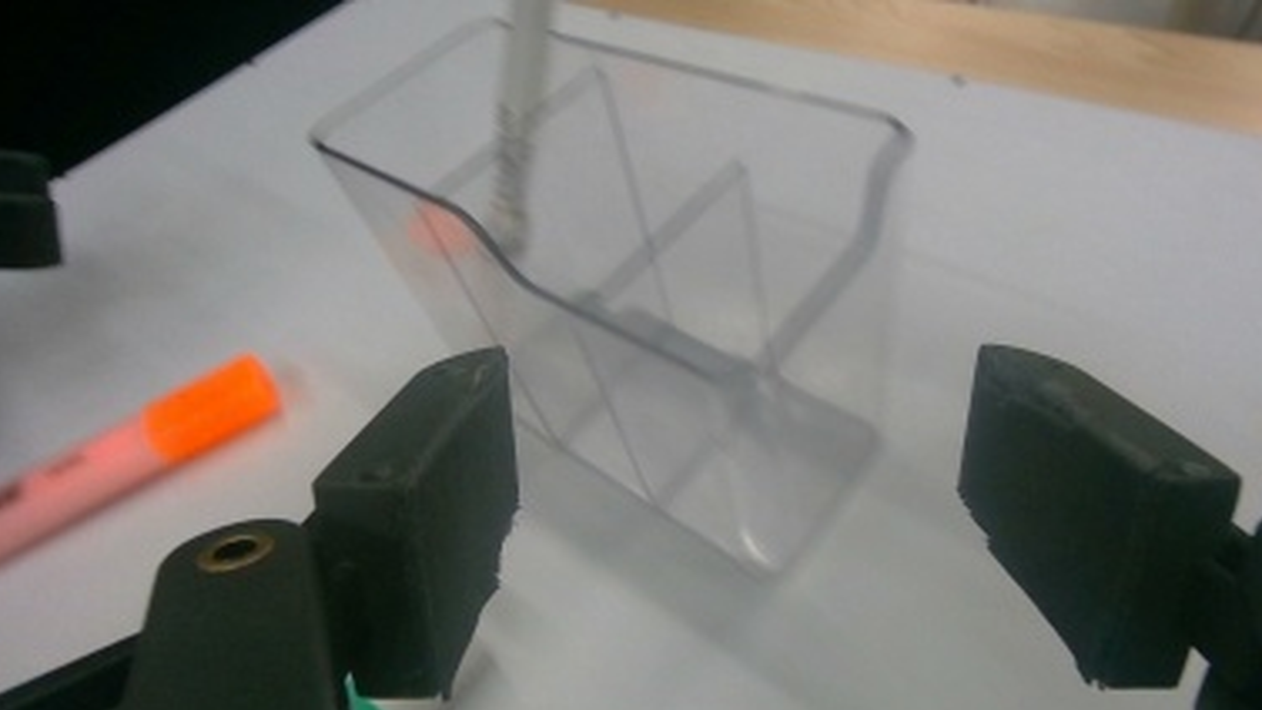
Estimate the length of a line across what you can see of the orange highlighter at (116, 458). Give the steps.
True size ≈ 2.1 cm
Edges: (103, 433), (132, 486)
Size in the image = sqrt((132 - 103)^2 + (486 - 433)^2) = 60 px
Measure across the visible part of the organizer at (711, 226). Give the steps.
True size ≈ 10.8 cm
Edges: (557, 444), (649, 60)
Size in the image = sqrt((649 - 557)^2 + (444 - 60)^2) = 395 px
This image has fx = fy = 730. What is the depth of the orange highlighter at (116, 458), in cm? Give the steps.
Depth = focal length * true size / size in the image = 730 * 2.1 / 60 = 25.6 cm
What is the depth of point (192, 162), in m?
0.39
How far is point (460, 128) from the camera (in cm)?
19.8
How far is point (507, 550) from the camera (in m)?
0.21
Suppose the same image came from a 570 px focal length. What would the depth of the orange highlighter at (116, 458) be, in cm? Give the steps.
Depth = focal length * true size / size in the image = 570 * 2.1 / 60 = 19.9 cm
